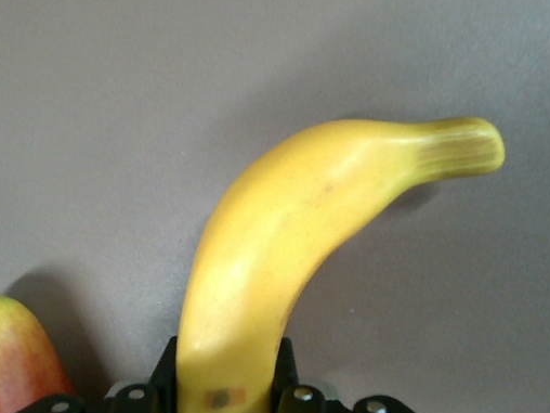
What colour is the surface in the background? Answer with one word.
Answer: Grey
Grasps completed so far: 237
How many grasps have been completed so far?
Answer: So far, 237 grasps have been completed.
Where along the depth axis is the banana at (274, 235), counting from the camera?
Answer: 119 mm
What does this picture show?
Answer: A banana lies on a plain grey surface above black gripper parts, with part of a red and yellow fruit at the left edge.
